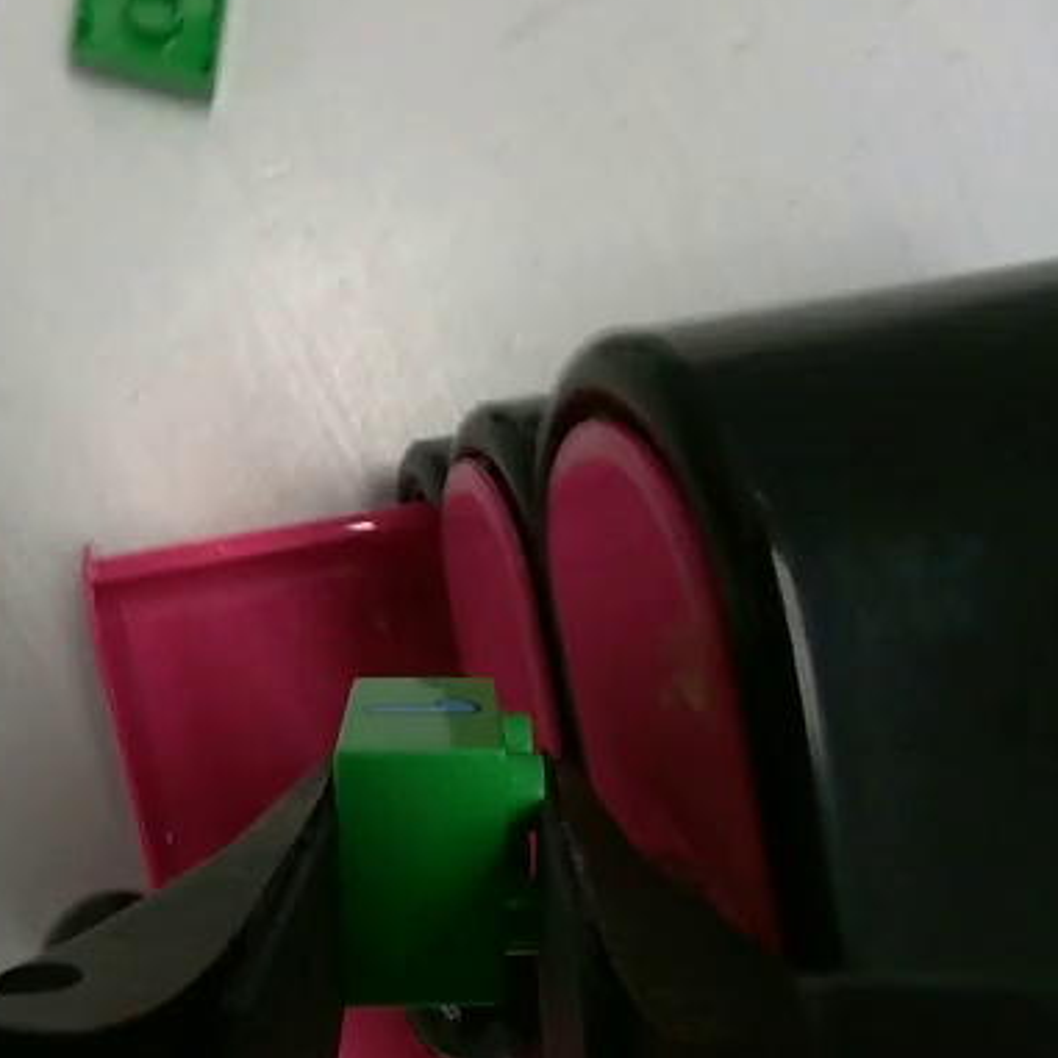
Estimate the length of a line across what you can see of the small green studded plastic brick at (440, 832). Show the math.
Actual size ≈ 4.1 cm
Opposite edges: (440, 678), (440, 1009)
Apparent size = 1009 − 678 = 331 px
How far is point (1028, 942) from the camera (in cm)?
11.7
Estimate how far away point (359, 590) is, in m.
0.266
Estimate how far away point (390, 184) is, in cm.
26.6
